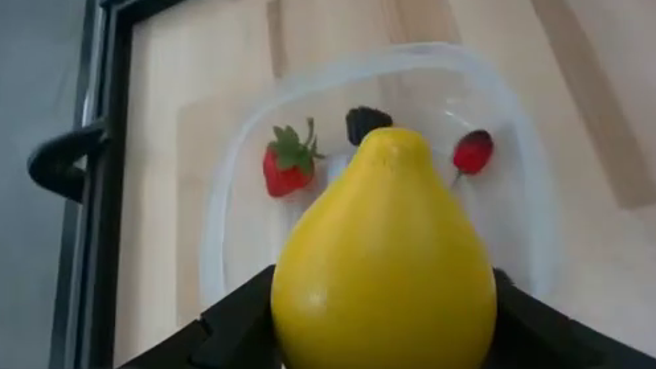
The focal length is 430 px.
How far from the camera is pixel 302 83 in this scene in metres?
0.303

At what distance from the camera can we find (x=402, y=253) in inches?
2.83

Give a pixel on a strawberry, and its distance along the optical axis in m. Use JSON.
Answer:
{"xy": [287, 165], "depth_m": 0.241}

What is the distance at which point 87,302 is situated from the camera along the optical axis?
0.286m

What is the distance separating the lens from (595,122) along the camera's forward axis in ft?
0.724

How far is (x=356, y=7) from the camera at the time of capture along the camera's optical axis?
31.2 cm

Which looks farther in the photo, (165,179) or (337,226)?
(165,179)

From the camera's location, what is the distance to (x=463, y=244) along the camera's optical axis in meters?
0.076

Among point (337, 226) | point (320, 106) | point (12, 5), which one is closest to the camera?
point (337, 226)

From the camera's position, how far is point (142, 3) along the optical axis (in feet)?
1.281

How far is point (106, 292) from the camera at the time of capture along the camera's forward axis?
0.967 ft

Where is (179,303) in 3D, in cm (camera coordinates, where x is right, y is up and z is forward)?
(-9.8, -7.8, 27.7)

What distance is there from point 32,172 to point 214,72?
0.162 meters

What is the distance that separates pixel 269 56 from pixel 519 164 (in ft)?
0.641

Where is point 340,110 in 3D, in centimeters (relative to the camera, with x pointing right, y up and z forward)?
(0.8, 4.8, 28.2)

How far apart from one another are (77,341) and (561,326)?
303 millimetres

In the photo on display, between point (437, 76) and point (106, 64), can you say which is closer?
point (437, 76)

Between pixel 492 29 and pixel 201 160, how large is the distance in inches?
8.36
